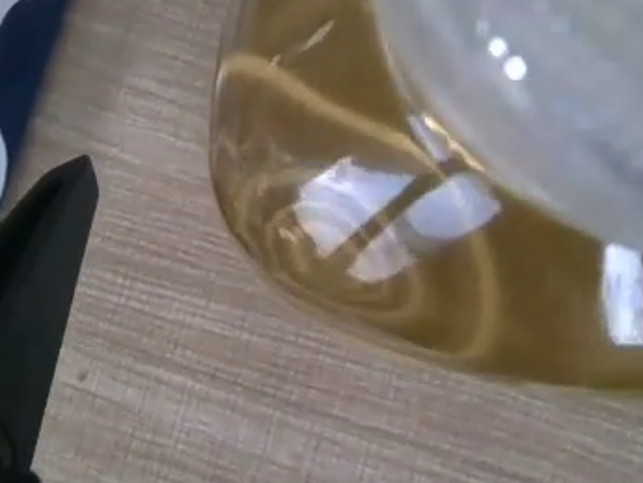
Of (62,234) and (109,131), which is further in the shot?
(109,131)

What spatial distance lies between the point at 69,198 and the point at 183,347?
9.6 centimetres

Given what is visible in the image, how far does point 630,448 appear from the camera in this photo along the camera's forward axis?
0.197 metres

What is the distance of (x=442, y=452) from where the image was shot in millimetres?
194

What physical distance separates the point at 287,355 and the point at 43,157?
10.2cm

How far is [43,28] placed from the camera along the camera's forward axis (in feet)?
0.573

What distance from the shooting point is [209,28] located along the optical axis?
7.94 inches

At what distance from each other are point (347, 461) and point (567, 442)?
0.068 meters

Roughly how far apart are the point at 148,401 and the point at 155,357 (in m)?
0.014

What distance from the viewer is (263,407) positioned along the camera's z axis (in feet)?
0.631

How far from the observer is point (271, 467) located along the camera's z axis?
191mm

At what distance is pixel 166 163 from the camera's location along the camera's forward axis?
0.197m

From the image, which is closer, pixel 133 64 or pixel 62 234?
pixel 62 234

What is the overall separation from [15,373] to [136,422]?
113 mm

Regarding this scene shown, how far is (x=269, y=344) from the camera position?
194 millimetres

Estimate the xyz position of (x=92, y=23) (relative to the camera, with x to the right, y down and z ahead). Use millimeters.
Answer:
(-78, -74, 199)

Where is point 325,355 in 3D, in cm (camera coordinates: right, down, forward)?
(0.1, 3.5, 19.4)

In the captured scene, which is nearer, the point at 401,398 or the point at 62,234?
the point at 62,234

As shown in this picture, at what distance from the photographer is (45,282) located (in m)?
0.095

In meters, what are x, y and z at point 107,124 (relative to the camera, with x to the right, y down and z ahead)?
(-0.071, -0.039, 0.197)

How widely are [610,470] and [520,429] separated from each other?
0.097 feet
